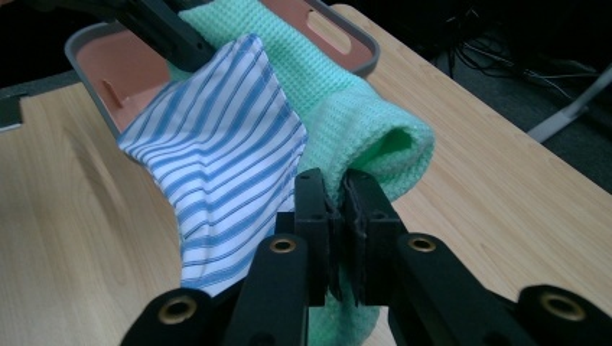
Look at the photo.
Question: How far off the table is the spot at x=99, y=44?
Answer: 0.076 m

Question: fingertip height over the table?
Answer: 0.184 m

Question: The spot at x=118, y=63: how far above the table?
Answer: 0.050 m

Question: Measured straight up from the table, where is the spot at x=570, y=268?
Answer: 0.000 m

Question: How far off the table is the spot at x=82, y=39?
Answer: 0.088 m

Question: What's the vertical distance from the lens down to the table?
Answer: 0.279 m

